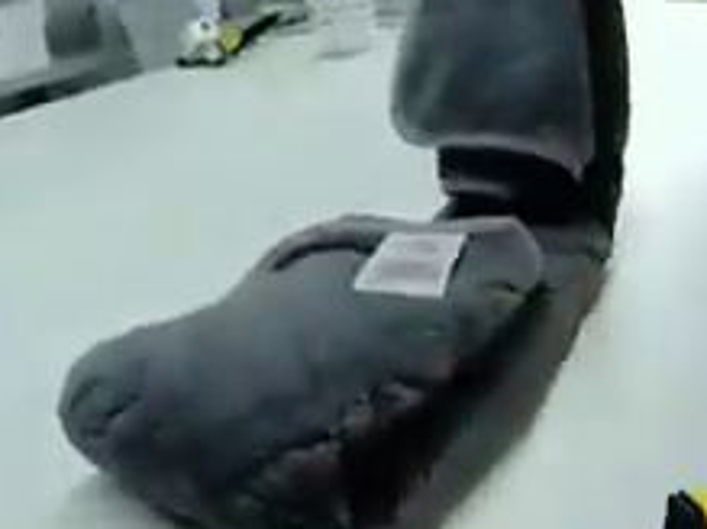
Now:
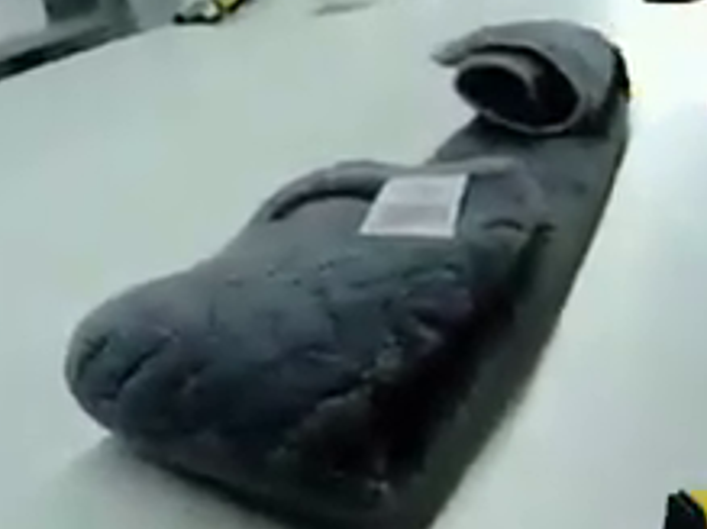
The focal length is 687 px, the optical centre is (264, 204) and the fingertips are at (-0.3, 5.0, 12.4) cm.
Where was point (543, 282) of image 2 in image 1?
[539, 344]
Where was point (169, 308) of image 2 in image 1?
[157, 353]
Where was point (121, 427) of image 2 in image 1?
[109, 463]
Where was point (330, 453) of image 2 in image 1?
[295, 503]
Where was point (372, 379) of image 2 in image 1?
[340, 434]
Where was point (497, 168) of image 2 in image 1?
[496, 228]
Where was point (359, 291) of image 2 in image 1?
[341, 347]
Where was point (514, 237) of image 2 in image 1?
[507, 298]
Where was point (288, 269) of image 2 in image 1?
[278, 321]
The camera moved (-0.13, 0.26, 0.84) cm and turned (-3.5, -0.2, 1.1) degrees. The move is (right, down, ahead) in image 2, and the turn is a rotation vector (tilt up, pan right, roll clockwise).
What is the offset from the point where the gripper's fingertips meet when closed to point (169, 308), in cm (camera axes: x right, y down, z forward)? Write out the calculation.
Same point in image 1: (157, 353)
Lens distortion: small
With the camera's turn undone = (157, 353) rotated by (3.5, 0.2, -1.1) degrees = (163, 311)
Disparity in x = 163 - 169 = -6 px, too small to triangulate
Depth by eye ~ 19.9 cm
Right of the camera = (x - centre x) * depth / focal length = (169 - 264) * 19.9 / 687 = -2.8 cm
Down from the camera = (y - centre y) * depth / focal length = (308 - 204) * 19.9 / 687 = 3.0 cm
Offset = (right, down, depth) - fingertips = (-2.8, 3.0, 19.9) - (-0.3, 5.0, 12.4) = (-2.5, -2.0, 7.5) cm
Would the fingertips close on that exact spot? no
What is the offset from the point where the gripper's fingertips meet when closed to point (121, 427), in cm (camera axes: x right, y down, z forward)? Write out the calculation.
Same point in image 1: (109, 463)
Lens distortion: too large to triangulate
Depth by eye ~ 18.8 cm
Right of the camera ~ -4.1 cm
Down from the camera ~ 6.4 cm
Offset = (right, down, depth) - fingertips = (-4.1, 6.4, 18.8) - (-0.3, 5.0, 12.4) = (-3.8, 1.4, 6.4) cm
Would the fingertips close on that exact spot? no
